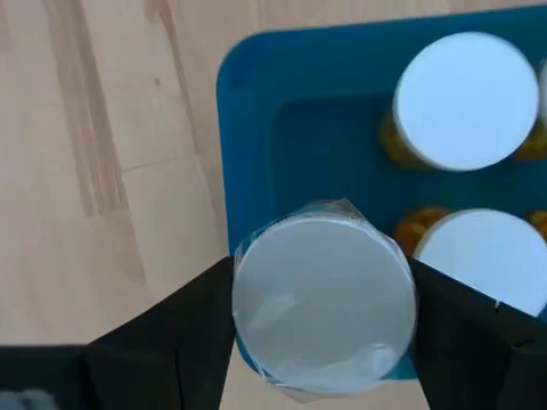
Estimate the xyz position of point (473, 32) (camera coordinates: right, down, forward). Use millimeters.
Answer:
(68, -59, 124)

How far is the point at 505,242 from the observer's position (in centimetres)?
12.0

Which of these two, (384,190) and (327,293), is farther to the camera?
(384,190)

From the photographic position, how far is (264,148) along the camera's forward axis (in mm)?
191

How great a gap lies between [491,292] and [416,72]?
77 mm

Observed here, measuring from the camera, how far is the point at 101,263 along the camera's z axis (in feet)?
0.69

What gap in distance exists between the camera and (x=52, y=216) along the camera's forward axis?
21.2 centimetres

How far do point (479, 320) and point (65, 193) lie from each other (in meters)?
0.21

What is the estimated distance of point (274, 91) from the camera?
0.578 feet

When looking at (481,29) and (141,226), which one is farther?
(141,226)

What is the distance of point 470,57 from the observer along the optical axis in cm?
11.8

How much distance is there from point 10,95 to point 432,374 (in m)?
0.25

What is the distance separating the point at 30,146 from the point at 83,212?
49mm

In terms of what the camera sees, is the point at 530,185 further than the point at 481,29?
Yes

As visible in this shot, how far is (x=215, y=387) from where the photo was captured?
0.08 m

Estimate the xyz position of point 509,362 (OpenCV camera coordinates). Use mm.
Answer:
(38, 25, 57)

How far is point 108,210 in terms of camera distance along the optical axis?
207 mm
